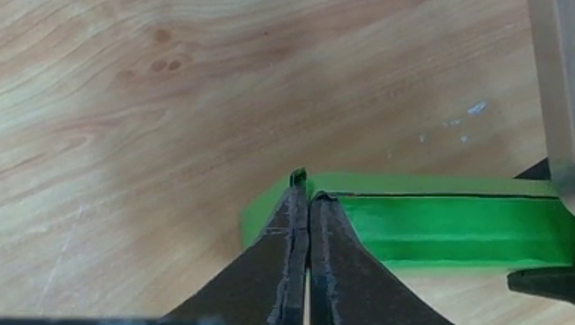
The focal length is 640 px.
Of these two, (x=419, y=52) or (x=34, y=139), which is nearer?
(x=34, y=139)

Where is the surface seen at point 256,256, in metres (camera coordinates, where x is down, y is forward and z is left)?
(0.015, 0.103, 0.005)

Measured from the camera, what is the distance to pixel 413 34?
249 millimetres

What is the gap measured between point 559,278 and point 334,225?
0.09 meters

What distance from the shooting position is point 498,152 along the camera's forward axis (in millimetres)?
255

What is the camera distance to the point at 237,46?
0.23 m

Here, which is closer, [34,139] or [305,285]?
[305,285]

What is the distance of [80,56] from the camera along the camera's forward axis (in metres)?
0.22

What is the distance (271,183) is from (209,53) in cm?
5.2

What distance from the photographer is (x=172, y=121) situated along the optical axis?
0.23m

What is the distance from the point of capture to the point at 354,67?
0.24 metres

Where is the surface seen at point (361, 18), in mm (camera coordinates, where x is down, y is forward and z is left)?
(-56, 244, -29)

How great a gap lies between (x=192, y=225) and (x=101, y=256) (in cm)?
3.2

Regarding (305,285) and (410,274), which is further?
(410,274)

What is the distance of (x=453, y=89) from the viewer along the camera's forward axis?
25.2 centimetres

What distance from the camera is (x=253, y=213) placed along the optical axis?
0.742ft

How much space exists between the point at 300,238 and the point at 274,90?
0.13m
